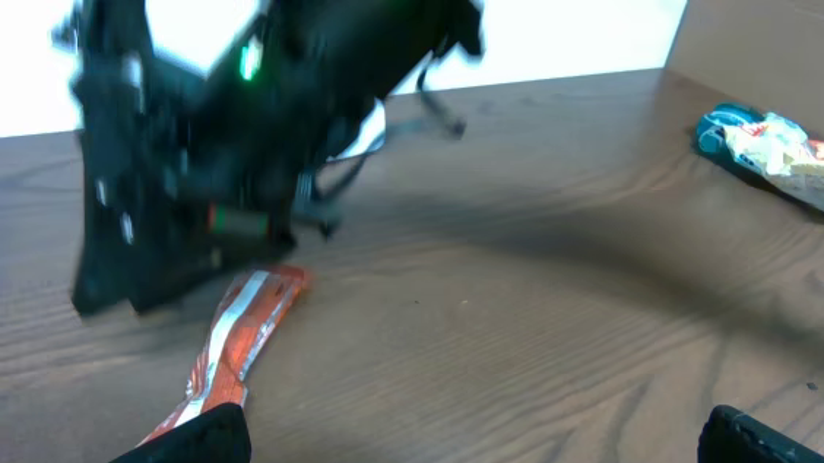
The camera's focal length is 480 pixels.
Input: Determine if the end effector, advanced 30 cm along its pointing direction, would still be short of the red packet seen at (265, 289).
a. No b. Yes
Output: a
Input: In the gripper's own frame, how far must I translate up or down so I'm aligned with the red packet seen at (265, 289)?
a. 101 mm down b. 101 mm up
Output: a
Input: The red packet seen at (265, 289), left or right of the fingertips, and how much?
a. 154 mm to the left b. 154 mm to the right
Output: a
